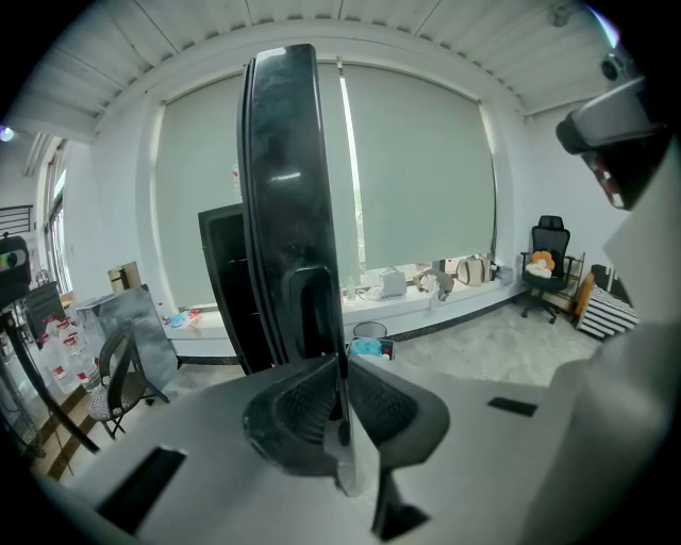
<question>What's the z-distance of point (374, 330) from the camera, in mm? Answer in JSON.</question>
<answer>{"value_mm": 1157}</answer>
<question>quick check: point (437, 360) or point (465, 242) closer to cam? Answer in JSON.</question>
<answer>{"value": "point (437, 360)"}</answer>
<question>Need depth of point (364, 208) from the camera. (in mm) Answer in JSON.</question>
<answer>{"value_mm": 1165}</answer>
